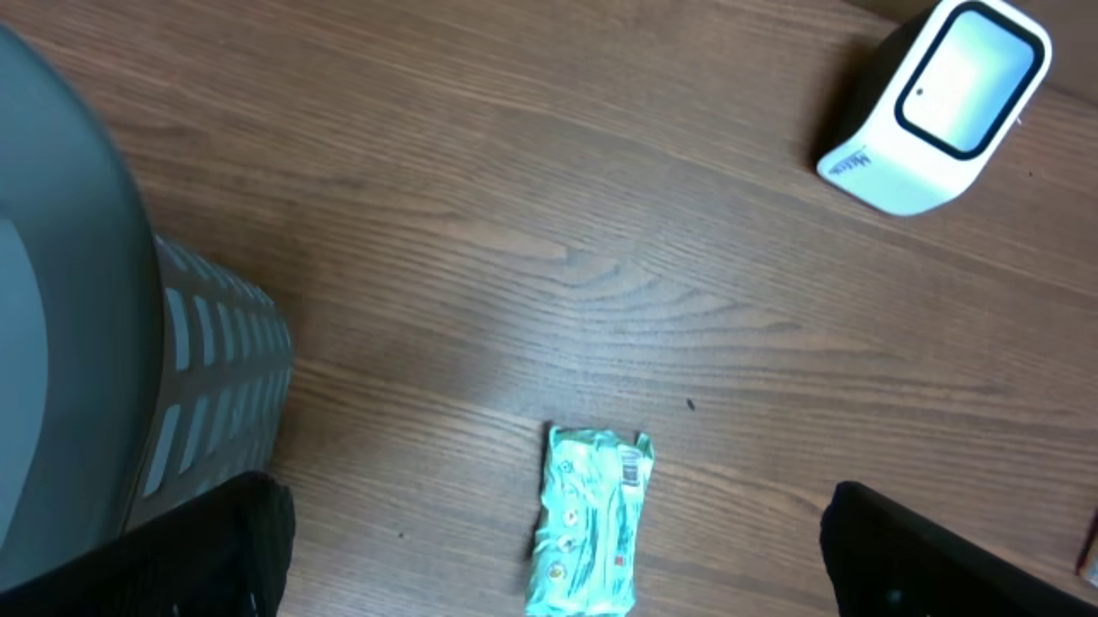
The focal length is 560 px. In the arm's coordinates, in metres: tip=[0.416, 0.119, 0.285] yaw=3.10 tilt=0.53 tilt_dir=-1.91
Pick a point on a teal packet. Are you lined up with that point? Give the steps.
Teal packet: at (596, 465)
Spot straight below the gripper: (478, 379)
Error right in the image: about 0.077 m
Error up in the image: about -0.056 m
Image right, in the arm's axes = (cos(yaw), sin(yaw)) = (cos(3.10), sin(3.10)) = (-0.999, 0.042)
Image up, in the arm's axes = (-sin(yaw), cos(yaw)) = (-0.042, -0.999)
Move = error right * image right + error up * image up = 0.077 * (-0.999, 0.042) + (-0.056) * (-0.042, -0.999) = (-0.075, 0.059) m
Target = tip + move = (0.416, 0.119) + (-0.075, 0.059) = (0.341, 0.178) m
Distance to move = sqrt((-0.075)^2 + 0.059^2) = 0.095 m
Lined up (within 0.02 m)? 0.095 >= 0.02, so no
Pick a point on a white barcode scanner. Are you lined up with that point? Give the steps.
White barcode scanner: at (958, 67)
Spot straight below the gripper: (478, 379)
Error right in the image: about 0.302 m
Error up in the image: about 0.205 m
Image right, in the arm's axes = (cos(yaw), sin(yaw)) = (cos(3.10), sin(3.10)) = (-0.999, 0.042)
Image up, in the arm's axes = (-sin(yaw), cos(yaw)) = (-0.042, -0.999)
Move = error right * image right + error up * image up = 0.302 * (-0.999, 0.042) + 0.205 * (-0.042, -0.999) = (-0.310, -0.192) m
Target = tip + move = (0.416, 0.119) + (-0.310, -0.192) = (0.106, -0.073) m
Distance to move = sqrt((-0.310)^2 + (-0.192)^2) = 0.365 m
Lined up (within 0.02 m)? 0.365 >= 0.02, so no
